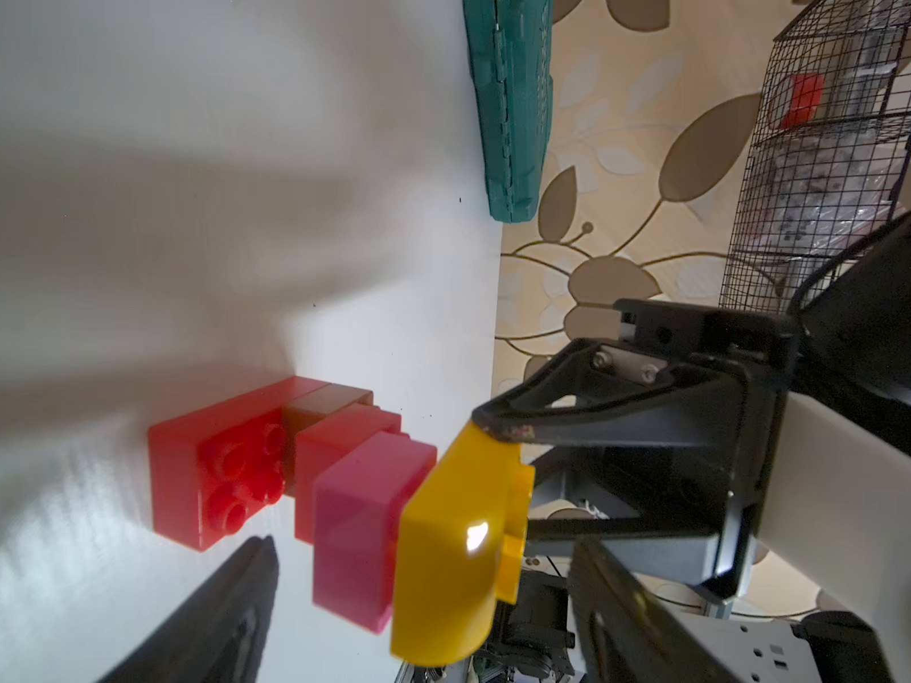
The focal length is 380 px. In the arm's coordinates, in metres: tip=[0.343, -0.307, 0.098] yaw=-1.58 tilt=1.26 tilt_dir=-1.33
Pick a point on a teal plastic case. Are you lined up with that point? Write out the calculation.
Teal plastic case: pixel (507, 24)
Where the gripper would land, going straight down: (241, 508)
Gap right in the picture: about 0.276 m
Gap up in the picture: about 0.233 m
Picture right, in the arm's axes = (cos(yaw), sin(yaw)) = (cos(-1.58), sin(-1.58)) = (-0.009, -1.000)
Picture up, in the arm's axes = (-sin(yaw), cos(yaw)) = (1.000, -0.009)
Move = gap right * picture right + gap up * picture up = 0.276 * (-0.009, -1.000) + 0.233 * (1.000, -0.009) = (0.231, -0.278) m
New position = tip + move = (0.343, -0.307) + (0.231, -0.278) = (0.574, -0.585) m
Length of the move = sqrt(0.231^2 + (-0.278)^2) = 0.361 m
Lined up (within 0.02 m)? 0.361 >= 0.02, so no
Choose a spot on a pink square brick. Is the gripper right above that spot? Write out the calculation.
Pink square brick: pixel (366, 487)
Where the gripper would land, going straight down: (241, 508)
Gap right in the picture: about -0.004 m
Gap up in the picture: about 0.018 m
Picture right, in the arm's axes = (cos(yaw), sin(yaw)) = (cos(-1.58), sin(-1.58)) = (-0.009, -1.000)
Picture up, in the arm's axes = (-sin(yaw), cos(yaw)) = (1.000, -0.009)
Move = gap right * picture right + gap up * picture up = -0.004 * (-0.009, -1.000) + 0.018 * (1.000, -0.009) = (0.018, 0.004) m
New position = tip + move = (0.343, -0.307) + (0.018, 0.004) = (0.361, -0.303) m
Length of the move = sqrt(0.018^2 + 0.004^2) = 0.018 m
Lined up (within 0.02 m)? 0.018 < 0.02, so yes
